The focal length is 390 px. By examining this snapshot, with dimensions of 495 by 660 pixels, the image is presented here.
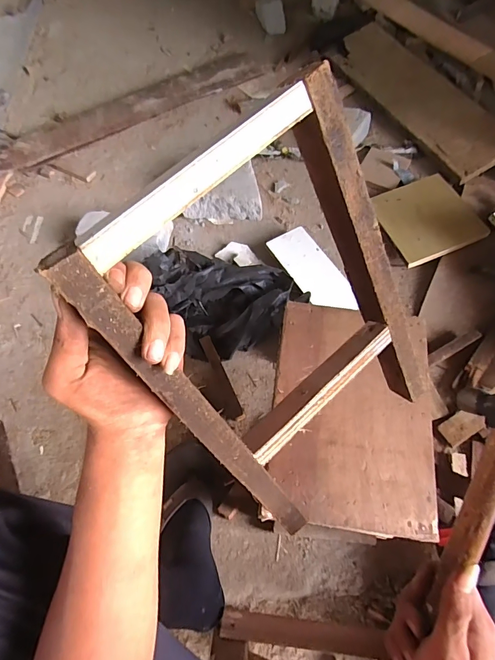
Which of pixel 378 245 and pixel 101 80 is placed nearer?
pixel 378 245

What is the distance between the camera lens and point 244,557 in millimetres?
667

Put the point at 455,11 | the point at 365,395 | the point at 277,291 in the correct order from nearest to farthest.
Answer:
the point at 365,395 < the point at 277,291 < the point at 455,11

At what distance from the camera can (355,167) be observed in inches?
10.83

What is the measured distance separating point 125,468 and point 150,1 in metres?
1.757

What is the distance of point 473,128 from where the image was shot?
3.255 feet

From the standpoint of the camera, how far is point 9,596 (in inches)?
11.58

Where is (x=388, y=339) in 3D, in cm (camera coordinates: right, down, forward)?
(13.2, 0.9, 36.3)

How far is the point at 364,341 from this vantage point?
355 millimetres

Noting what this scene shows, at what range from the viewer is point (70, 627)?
257 millimetres

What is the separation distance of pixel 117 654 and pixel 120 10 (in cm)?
185.9

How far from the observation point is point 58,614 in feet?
0.865

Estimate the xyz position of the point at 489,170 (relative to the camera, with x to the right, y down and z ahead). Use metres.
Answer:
(0.618, -0.407, 0.987)

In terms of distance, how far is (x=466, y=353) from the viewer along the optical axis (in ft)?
2.515

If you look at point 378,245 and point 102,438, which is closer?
point 102,438

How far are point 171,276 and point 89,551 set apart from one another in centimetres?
62.0

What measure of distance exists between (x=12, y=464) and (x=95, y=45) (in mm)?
1410

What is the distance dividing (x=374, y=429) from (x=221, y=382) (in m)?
0.329

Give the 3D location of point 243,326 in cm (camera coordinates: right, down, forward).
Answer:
(-0.8, -0.8, 79.0)

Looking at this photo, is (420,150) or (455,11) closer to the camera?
(420,150)

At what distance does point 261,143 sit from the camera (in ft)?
0.769

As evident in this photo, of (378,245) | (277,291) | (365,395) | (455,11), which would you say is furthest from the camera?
(455,11)

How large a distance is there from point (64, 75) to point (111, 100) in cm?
24.8
